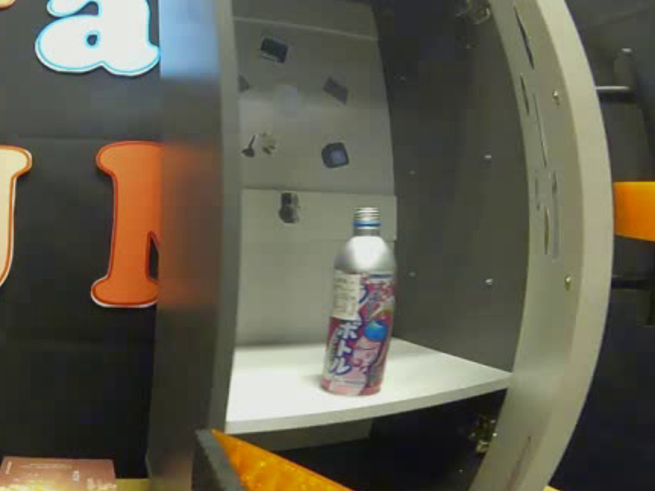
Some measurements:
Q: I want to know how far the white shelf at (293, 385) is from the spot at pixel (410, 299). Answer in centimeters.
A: Approximately 29.7 cm
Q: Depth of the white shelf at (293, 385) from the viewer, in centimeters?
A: Approximately 50.1 cm
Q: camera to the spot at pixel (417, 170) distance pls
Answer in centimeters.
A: Approximately 72.1 cm
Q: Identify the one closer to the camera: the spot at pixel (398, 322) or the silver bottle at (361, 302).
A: The silver bottle at (361, 302)
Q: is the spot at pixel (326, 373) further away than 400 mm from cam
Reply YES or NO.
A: YES
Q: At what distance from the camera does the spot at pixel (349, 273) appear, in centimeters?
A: Approximately 47.1 cm
